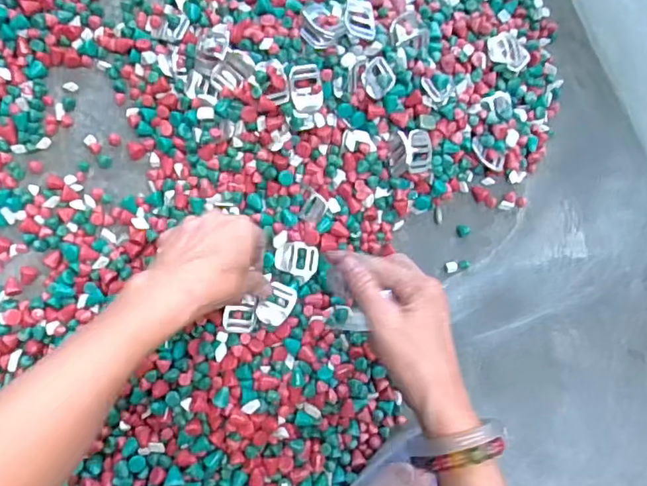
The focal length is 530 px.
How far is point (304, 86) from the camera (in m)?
0.451
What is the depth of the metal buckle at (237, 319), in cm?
45.4
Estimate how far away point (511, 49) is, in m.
0.503
